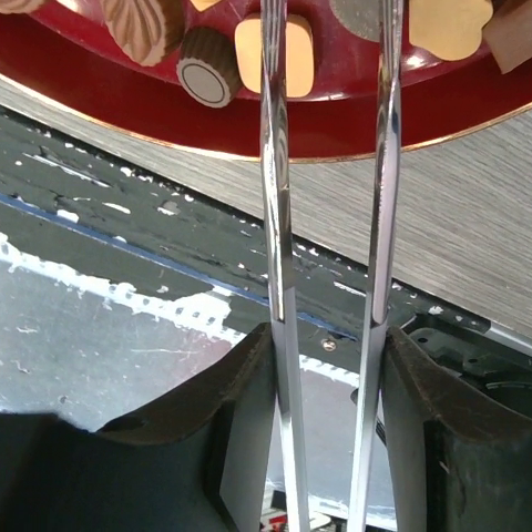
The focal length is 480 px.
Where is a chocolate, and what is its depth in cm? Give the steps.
Location: (144, 22)
Edge pixels: (111, 33), (183, 33)
Span in pixels = 183 - 111 = 72 px
Real span: about 2.3 cm
Distance from the camera = focal length * real span / span in pixels = 480 * 2.3 / 72 = 15.3 cm
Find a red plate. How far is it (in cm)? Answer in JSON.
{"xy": [50, 50], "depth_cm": 17.1}
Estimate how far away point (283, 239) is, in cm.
11.7
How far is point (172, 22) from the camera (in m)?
0.155
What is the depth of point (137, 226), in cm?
26.3
